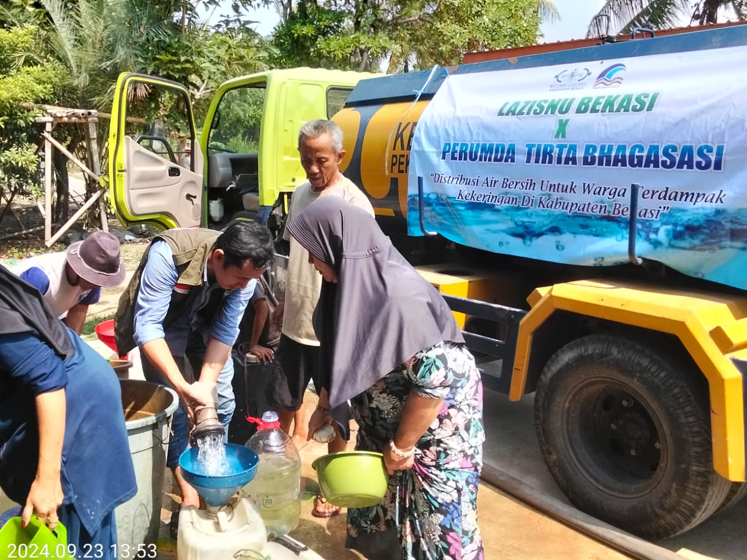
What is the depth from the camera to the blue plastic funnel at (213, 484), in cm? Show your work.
Edge pixels: (178, 461), (258, 461)
Real size parallel to the image plane ≈ 27.2 cm
Size in the image = 258 − 178 = 80 px
Focal length ≈ 700 px
Depth = focal length × real size ÷ size in the image = 700 × 27.2 ÷ 80 = 238.0 cm
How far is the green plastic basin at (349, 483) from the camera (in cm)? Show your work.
Edge pixels: (317, 479), (387, 479)
Real size parallel to the image plane ≈ 21.8 cm
Size in the image = 387 − 317 = 70 px
Depth = focal length × real size ÷ size in the image = 700 × 21.8 ÷ 70 = 218.0 cm
